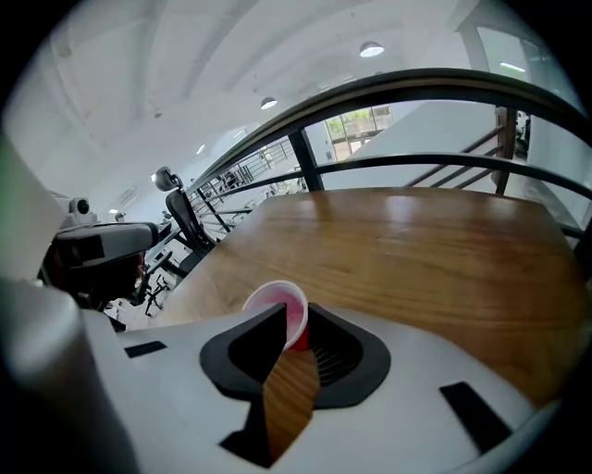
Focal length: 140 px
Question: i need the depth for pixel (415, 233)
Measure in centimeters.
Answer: approx. 22.1 centimeters

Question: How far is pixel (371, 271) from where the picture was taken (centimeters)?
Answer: approx. 21.2 centimeters

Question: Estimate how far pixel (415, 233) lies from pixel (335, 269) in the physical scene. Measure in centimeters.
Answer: approx. 17.5 centimeters

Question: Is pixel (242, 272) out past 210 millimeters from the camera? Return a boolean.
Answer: true

